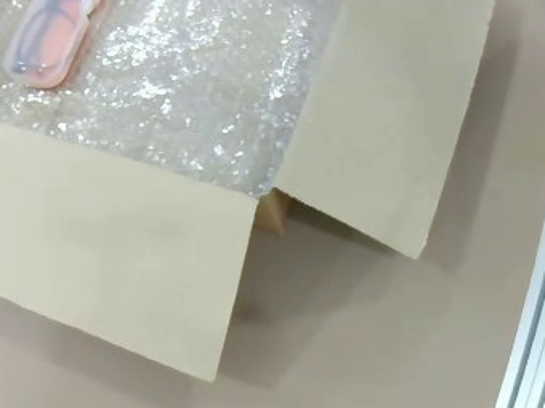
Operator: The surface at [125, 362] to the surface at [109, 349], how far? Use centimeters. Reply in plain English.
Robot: The estimated distance from the surface at [109, 349] to the surface at [125, 362] is 1.7 cm.
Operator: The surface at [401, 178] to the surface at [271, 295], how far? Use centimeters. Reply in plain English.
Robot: The estimated distance from the surface at [271, 295] to the surface at [401, 178] is 12.9 cm.
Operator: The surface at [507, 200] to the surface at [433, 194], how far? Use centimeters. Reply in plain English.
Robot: The estimated distance from the surface at [433, 194] to the surface at [507, 200] is 7.7 cm.
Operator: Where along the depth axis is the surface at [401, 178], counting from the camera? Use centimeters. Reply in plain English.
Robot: The surface at [401, 178] sits 36.9 cm from the camera.
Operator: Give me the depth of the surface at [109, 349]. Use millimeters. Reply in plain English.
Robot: The surface at [109, 349] appears at a camera distance of 426 mm.
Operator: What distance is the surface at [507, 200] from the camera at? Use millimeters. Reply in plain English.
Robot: The estimated depth of the surface at [507, 200] from the camera is 416 mm.
